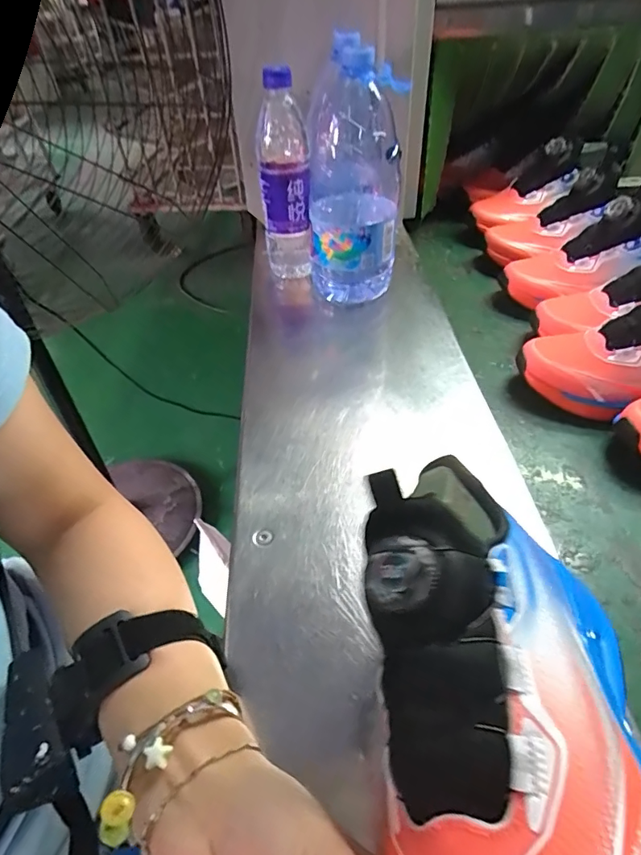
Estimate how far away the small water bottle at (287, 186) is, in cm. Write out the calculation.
Edges: (279, 65), (284, 280)
True span ≈ 26.1 cm
Span in pixels = √((284 - 279)² + (280 - 65)²) = 215 px
Focal length ≈ 480 px
Depth = focal length · true span / span in pixels = 480 · 26.1 / 215 = 58.3 cm
